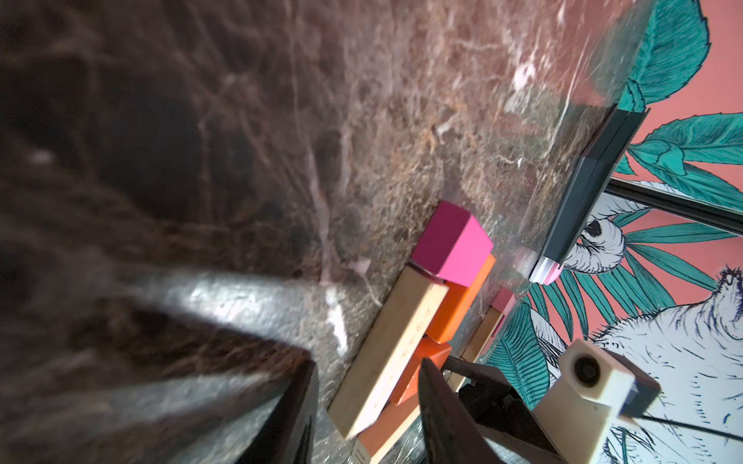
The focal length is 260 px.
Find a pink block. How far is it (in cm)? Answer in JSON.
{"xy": [452, 248], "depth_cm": 10.6}
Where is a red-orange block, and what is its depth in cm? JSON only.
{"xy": [432, 350], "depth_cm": 15.8}
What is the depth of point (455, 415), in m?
0.067
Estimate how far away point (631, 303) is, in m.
0.647
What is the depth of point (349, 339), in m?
0.109
